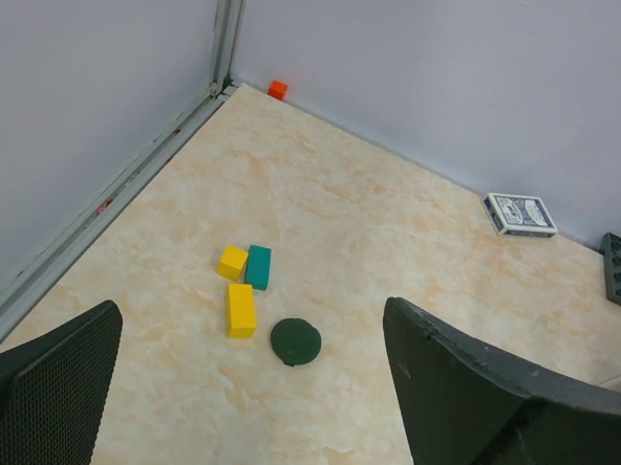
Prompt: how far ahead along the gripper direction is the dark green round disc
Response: Something like 14.9 centimeters.

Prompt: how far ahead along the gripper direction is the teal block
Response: Something like 24.4 centimeters.

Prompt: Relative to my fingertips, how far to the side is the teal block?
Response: From here, 0.7 centimeters to the right.

